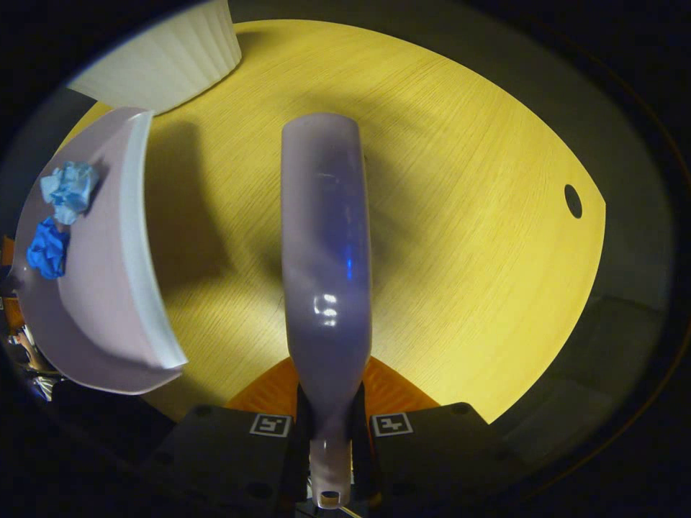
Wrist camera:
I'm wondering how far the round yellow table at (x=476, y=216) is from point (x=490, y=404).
Straight line: 290 mm.

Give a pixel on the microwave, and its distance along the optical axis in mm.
This photo doesn't show any microwave.

